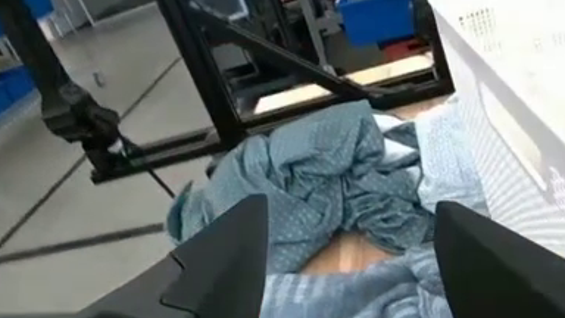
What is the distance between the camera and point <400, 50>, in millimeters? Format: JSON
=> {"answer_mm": 2182}
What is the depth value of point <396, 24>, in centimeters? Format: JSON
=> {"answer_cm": 208.2}
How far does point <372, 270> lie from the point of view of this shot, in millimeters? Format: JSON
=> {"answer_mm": 369}
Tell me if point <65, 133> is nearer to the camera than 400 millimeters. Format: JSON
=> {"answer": false}
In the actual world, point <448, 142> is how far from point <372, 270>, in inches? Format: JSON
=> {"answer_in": 6.3}
